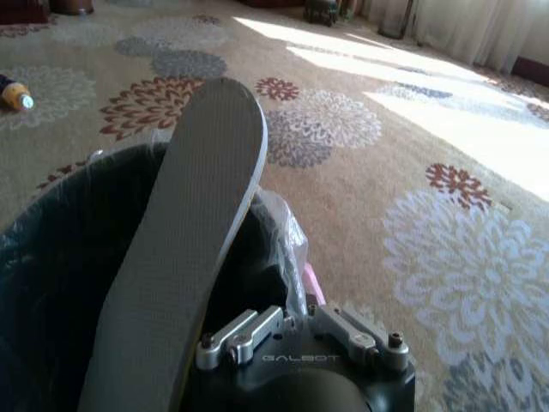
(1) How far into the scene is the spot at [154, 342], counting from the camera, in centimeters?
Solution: The distance between the lens and the spot at [154, 342] is 18.5 cm.
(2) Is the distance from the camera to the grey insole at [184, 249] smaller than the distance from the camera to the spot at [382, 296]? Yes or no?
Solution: yes
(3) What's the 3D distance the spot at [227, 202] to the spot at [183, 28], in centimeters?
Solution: The vector from the spot at [227, 202] to the spot at [183, 28] has a length of 191.0 cm.
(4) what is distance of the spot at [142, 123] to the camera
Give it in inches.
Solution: The estimated depth of the spot at [142, 123] from the camera is 38.7 in.
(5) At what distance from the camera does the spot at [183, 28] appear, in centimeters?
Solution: Looking through the camera, the spot at [183, 28] is about 177.6 cm away.
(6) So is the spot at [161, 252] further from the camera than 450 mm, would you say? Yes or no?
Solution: no
